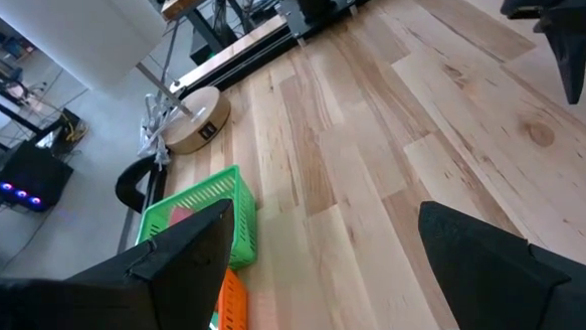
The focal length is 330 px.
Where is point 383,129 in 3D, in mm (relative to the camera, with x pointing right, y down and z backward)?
(109, -43, -388)

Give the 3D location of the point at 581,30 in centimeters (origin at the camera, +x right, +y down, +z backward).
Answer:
(23.7, -11.0, -25.9)

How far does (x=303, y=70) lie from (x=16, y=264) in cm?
322.5

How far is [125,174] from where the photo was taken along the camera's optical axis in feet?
1.852

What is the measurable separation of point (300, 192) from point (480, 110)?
21.9cm

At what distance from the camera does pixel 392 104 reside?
0.405m

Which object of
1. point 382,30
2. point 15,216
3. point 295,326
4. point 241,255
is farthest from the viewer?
point 15,216

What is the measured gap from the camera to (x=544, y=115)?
0.973ft

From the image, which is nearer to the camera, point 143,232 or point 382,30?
point 143,232

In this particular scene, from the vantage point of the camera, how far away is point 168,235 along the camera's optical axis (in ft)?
0.253

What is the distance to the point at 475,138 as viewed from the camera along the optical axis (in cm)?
31.9

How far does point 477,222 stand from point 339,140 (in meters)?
0.333

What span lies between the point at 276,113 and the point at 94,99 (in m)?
4.782

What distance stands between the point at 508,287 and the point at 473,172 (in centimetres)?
26.3

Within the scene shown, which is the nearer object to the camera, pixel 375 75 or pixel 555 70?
pixel 555 70

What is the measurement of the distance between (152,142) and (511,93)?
554 millimetres

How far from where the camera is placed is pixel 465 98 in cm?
35.3

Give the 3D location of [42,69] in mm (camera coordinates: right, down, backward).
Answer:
(-3441, -1305, -4513)

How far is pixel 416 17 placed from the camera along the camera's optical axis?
48.7cm

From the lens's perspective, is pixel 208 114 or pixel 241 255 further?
pixel 208 114

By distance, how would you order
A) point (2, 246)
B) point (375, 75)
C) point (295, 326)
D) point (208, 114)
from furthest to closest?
point (2, 246), point (208, 114), point (375, 75), point (295, 326)

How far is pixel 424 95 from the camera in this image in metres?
0.387

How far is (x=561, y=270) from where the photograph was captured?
0.062 metres
